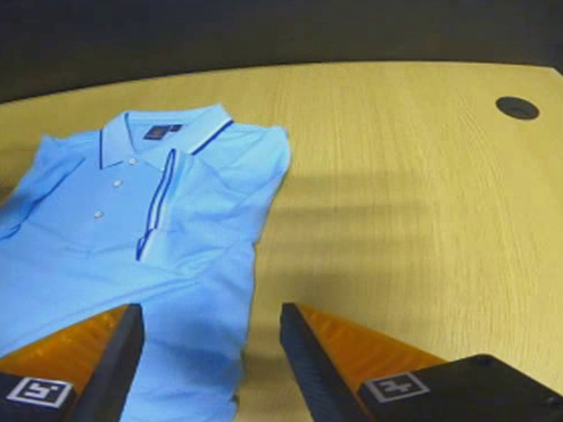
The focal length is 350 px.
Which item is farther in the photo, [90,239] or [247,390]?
[90,239]

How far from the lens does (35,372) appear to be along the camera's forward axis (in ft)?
0.230

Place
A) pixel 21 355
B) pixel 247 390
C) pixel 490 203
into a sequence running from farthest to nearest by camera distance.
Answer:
pixel 490 203, pixel 247 390, pixel 21 355

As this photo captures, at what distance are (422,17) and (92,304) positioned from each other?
1.876 feet

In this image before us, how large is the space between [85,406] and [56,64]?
0.643 m

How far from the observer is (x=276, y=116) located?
1.362ft

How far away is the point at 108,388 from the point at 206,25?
50.2 cm

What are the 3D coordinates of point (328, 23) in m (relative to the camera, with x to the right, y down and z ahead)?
(0.083, -0.295, 0.417)

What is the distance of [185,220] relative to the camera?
1.016 feet

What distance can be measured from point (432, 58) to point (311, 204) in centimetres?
38.7

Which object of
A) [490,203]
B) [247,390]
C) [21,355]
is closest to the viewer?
[21,355]

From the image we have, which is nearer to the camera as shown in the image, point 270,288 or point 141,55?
point 270,288

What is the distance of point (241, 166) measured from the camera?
35.1 centimetres

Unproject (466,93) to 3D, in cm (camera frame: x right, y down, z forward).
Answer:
(29.2, -18.3, 42.3)

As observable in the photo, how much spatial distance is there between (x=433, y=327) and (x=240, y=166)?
256 mm

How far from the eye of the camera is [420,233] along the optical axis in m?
0.286

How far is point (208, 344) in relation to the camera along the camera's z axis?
0.768 ft

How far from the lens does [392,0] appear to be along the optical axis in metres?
0.361

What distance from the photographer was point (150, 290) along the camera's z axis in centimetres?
26.6

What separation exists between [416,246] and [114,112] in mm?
468

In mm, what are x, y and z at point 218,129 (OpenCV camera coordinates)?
(-71, -109, 391)

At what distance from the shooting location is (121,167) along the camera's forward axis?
370 mm
